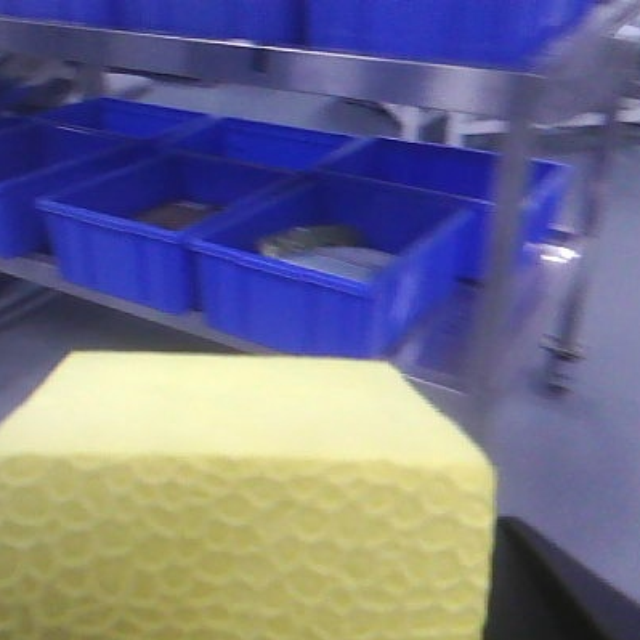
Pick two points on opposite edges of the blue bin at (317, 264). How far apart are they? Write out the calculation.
Real size ≈ 49.6 cm
Edges: (198, 240), (451, 291)
Apparent size = √((451 − 198)² + (291 − 240)²) = 258 px
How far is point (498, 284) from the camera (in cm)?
107.0
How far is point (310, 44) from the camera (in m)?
1.30
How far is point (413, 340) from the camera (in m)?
1.31
